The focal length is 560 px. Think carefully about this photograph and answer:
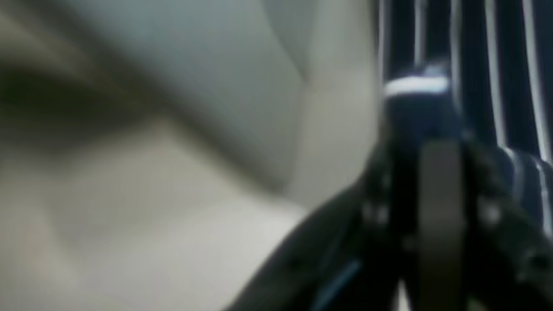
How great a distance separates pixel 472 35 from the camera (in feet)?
1.206

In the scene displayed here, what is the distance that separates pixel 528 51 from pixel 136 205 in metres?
0.309

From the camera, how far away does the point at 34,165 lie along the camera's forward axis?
0.532 m

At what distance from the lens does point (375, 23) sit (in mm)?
420

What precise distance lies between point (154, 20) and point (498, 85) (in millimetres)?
203

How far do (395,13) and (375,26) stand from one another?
0.067 feet

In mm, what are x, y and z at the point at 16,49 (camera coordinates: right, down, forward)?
(-233, -97, 613)

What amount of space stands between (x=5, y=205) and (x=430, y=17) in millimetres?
378

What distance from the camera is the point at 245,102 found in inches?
13.74

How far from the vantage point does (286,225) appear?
1.277 ft

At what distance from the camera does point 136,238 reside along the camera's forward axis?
44.6 cm

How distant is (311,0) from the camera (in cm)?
44.9

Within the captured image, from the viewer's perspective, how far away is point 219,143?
1.113ft

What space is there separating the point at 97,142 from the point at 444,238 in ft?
1.484

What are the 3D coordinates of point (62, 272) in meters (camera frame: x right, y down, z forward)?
(-0.154, 0.090, 0.466)

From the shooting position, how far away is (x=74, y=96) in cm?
54.6

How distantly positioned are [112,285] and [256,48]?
0.674 ft

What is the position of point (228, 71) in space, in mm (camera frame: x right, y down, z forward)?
(-24, -47, 336)
